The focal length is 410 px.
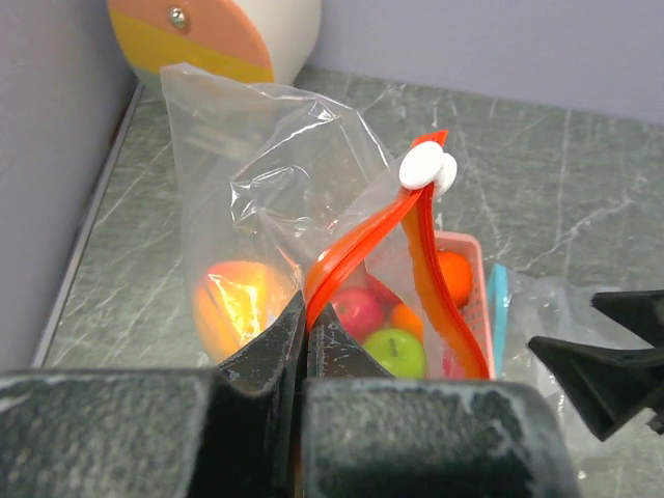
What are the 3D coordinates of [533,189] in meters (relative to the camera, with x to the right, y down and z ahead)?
(0.346, -0.106, 0.689)

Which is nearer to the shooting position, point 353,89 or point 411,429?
point 411,429

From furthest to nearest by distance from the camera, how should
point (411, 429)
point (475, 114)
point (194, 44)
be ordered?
point (475, 114)
point (194, 44)
point (411, 429)

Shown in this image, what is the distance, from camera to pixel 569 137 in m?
0.75

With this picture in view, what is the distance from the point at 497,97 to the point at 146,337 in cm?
72.9

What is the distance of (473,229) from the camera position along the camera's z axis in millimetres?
640

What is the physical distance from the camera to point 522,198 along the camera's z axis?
678 millimetres

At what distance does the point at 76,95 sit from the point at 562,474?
0.66m

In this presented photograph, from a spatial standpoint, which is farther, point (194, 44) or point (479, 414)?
point (194, 44)

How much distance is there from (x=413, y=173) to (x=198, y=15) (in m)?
0.45

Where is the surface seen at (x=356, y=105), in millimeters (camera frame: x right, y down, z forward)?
(45, -257, 713)

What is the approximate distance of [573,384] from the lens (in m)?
0.29

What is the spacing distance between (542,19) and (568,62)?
0.11 meters

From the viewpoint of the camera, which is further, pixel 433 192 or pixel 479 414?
pixel 433 192

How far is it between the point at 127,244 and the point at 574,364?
0.54 m

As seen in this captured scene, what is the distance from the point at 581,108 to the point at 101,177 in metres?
0.87

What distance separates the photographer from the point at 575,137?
0.75m

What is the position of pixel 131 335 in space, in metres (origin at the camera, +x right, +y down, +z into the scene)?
(-0.252, 0.106, 0.508)

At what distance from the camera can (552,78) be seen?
0.72 meters

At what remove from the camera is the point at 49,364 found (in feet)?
1.59

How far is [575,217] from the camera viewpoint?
0.68m

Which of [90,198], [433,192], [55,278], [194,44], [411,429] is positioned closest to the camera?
[411,429]

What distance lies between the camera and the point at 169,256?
557 mm
